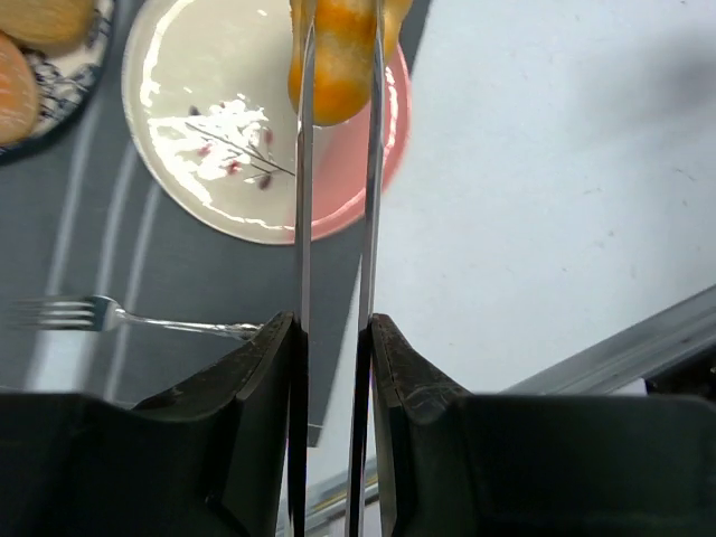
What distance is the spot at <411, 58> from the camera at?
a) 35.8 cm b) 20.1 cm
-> a)
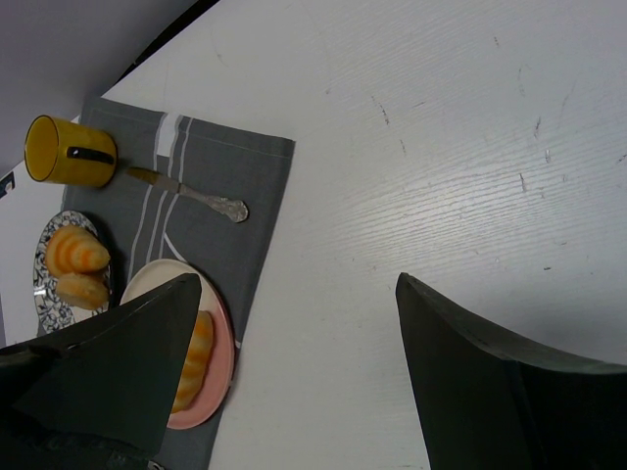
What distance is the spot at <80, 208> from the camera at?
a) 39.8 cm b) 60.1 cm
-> b)
